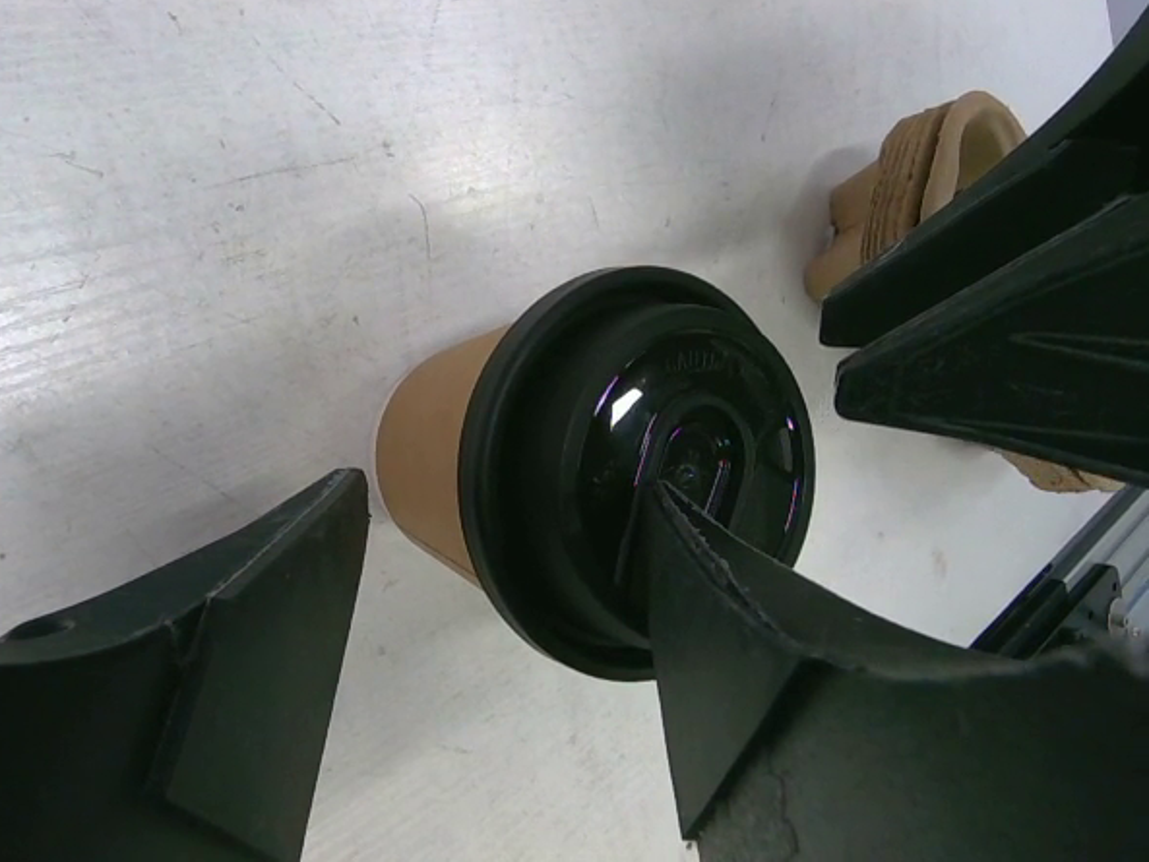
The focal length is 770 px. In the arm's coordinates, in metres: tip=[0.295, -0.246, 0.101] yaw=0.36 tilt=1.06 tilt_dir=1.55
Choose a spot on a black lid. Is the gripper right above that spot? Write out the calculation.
Black lid: pixel (636, 465)
Going straight down, the gripper lands at: (499, 493)
Gap right in the picture ≈ 0.020 m
Gap up in the picture ≈ 0.005 m
Picture right, in the arm's axes = (cos(yaw), sin(yaw)) = (cos(0.36), sin(0.36)) = (0.936, 0.352)
Picture up, in the arm's axes = (-sin(yaw), cos(yaw)) = (-0.352, 0.936)
Move = gap right * picture right + gap up * picture up = 0.020 * (0.936, 0.352) + 0.005 * (-0.352, 0.936) = (0.017, 0.012) m
Goal = tip + move = (0.295, -0.246) + (0.017, 0.012) = (0.312, -0.234) m
Distance to move = sqrt(0.017^2 + 0.012^2) = 0.021 m
Lined up (within 0.02 m)? 0.021 >= 0.02, so no
